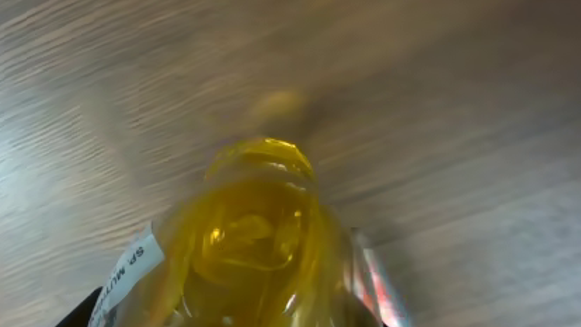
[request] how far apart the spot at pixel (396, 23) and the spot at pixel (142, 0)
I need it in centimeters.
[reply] ~11.6 centimeters
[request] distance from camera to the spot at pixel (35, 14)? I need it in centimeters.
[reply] ~19.7 centimeters
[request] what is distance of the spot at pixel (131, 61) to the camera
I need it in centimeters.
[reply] ~20.6 centimeters
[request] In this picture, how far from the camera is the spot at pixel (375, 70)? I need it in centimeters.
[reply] ~21.7 centimeters
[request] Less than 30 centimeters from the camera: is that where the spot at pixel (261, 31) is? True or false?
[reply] True
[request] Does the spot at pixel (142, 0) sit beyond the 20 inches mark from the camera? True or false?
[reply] False
